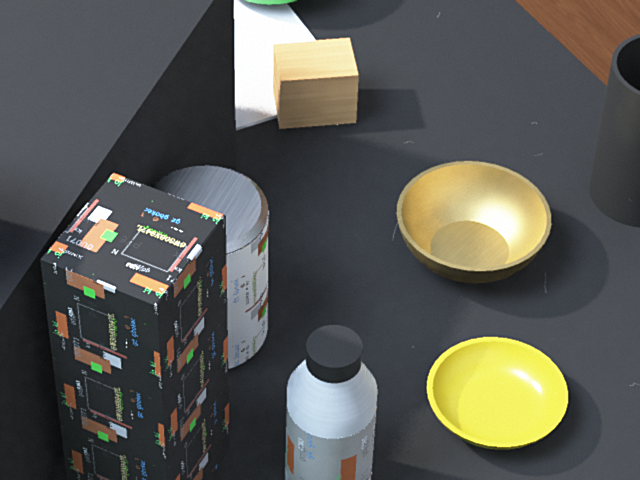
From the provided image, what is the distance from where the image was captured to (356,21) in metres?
1.357

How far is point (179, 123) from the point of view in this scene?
110.5 centimetres

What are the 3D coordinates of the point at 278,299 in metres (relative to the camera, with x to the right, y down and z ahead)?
(-0.026, 0.037, 1.164)

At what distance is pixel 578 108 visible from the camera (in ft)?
4.253

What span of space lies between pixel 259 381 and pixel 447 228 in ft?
0.575

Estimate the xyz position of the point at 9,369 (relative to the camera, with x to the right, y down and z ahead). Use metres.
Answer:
(-0.161, 0.067, 0.960)

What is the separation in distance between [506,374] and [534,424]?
4.1 cm

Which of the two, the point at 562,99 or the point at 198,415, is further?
the point at 562,99

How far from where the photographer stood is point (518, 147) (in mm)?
1267

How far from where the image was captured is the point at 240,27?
134.5 cm

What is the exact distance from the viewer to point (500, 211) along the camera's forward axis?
1.207m

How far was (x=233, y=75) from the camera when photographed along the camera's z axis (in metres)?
1.178

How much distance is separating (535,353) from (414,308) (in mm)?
89

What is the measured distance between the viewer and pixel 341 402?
3.241 feet

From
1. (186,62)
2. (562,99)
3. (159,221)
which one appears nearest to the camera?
(159,221)

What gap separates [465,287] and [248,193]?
0.584ft

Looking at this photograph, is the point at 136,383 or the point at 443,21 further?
the point at 443,21

